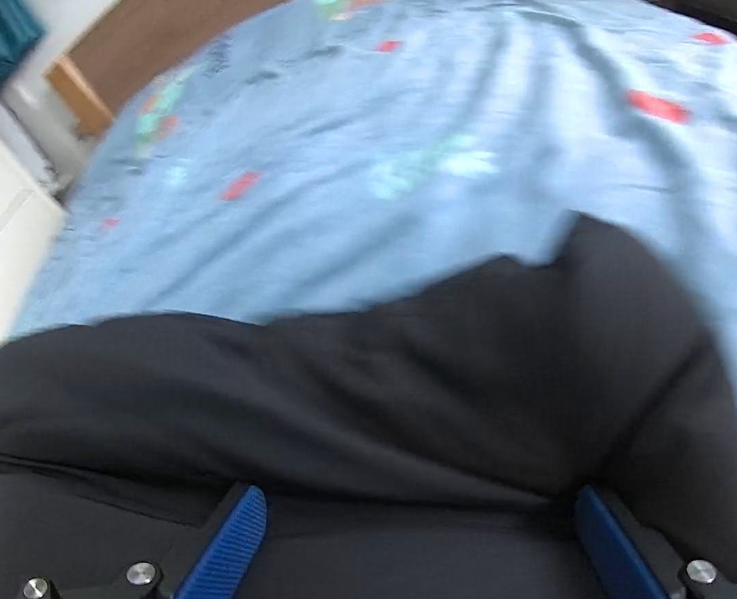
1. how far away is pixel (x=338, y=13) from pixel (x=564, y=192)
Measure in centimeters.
Best guess: 79.9 centimeters.
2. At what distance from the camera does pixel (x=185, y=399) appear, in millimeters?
It's about 115 millimeters away.
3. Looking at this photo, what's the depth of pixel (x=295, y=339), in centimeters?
About 12.4 centimeters.
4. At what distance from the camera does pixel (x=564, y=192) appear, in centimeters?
The camera is 19.9 centimeters from pixel (x=564, y=192).
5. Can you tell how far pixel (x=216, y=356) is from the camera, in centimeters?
12.4 centimeters.
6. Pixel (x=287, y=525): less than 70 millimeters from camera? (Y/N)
N
